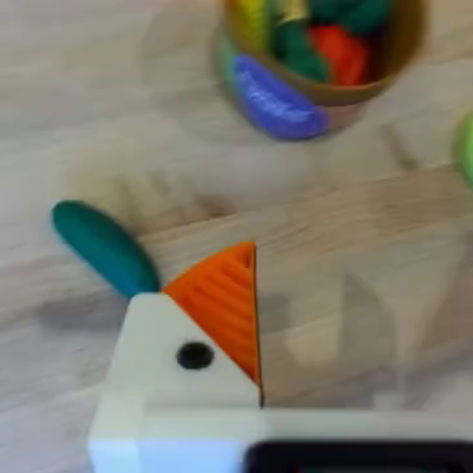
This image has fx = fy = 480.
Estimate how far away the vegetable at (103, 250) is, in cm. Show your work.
Actual span ≈ 3.3 cm
Edge pixels: (89, 266), (124, 229)
Span in pixels = sqrt((124 - 89)^2 + (266 - 229)^2) = 51 px
Distance from the camera = focal length * actual span / span in pixels = 480 * 3.3 / 51 = 31.1 cm
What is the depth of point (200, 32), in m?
0.392
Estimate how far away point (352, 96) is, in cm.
30.2
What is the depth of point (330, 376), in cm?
34.9
